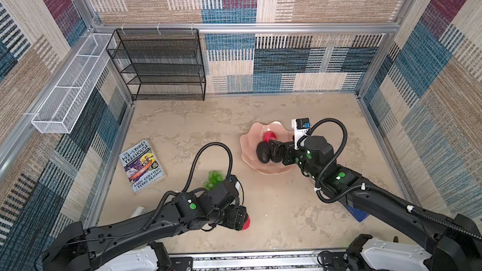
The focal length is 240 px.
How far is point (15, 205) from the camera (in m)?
0.62
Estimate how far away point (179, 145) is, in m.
1.05
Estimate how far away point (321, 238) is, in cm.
80.7
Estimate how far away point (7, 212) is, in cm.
59.9
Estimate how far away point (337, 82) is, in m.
1.23
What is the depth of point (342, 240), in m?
0.81
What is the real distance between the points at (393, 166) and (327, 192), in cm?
61.3
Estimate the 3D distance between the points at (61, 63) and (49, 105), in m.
0.18
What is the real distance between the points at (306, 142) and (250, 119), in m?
0.53
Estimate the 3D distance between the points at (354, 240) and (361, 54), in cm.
79.8
